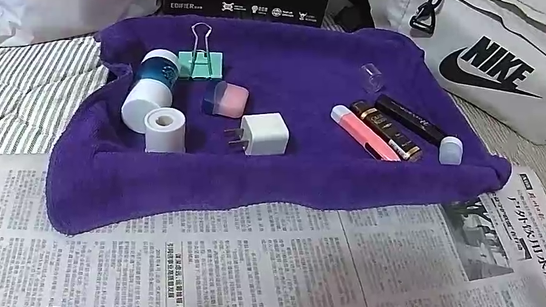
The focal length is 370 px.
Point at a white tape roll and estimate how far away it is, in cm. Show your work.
Position in the image: (164, 131)
Endpoints: (144, 130), (185, 130)
Size in pixels = 185 - 144 = 41 px
Physical size ≈ 2.8 cm
Distance from the camera = focal length · physical size / size in pixels = 370 · 2.8 / 41 = 25.3 cm
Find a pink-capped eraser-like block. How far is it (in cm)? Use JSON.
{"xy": [227, 100], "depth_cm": 29.5}
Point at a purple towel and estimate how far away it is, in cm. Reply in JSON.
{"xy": [272, 173], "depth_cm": 24.0}
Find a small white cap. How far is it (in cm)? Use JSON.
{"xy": [451, 150], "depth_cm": 29.6}
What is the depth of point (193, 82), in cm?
33.3
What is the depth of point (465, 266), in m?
0.246
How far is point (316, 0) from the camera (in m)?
0.417
